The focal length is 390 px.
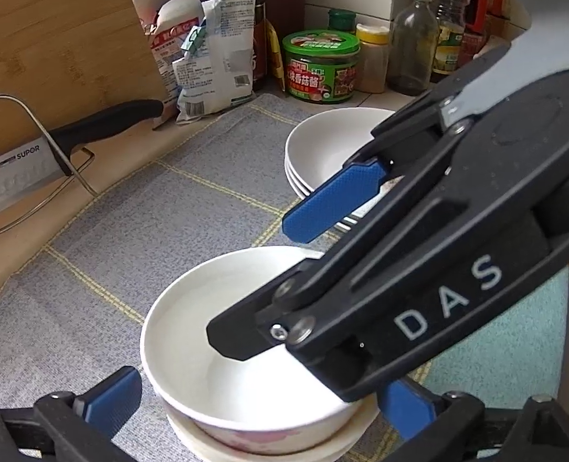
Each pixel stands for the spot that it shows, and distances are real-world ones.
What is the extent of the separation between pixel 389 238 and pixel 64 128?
1.069 ft

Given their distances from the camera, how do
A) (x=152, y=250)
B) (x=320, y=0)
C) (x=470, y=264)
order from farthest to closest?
1. (x=320, y=0)
2. (x=152, y=250)
3. (x=470, y=264)

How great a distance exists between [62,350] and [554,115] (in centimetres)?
29.3

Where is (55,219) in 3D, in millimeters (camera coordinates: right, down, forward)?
(-220, -16, 333)

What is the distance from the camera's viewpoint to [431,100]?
0.483 feet

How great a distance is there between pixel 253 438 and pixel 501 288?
0.10 meters

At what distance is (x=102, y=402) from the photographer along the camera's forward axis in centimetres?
9.9

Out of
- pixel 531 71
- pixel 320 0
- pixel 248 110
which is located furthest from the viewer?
pixel 320 0

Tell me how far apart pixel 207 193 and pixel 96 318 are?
157 millimetres

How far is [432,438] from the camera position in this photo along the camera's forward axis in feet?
0.24

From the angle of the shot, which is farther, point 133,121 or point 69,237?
point 133,121

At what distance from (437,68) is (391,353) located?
63.9 centimetres

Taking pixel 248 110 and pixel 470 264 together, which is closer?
pixel 470 264

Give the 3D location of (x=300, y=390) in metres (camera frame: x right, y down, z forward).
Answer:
(0.007, 0.067, 0.156)

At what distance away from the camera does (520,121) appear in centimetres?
6.9

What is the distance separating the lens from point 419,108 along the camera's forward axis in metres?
0.15

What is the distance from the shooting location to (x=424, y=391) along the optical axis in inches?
4.16

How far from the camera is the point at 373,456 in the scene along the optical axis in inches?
7.72

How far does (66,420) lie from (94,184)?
0.34m

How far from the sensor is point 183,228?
12.88 inches

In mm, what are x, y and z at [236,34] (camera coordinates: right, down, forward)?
(-55, -243, 436)

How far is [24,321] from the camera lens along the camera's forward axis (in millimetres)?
253

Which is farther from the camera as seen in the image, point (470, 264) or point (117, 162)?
point (117, 162)
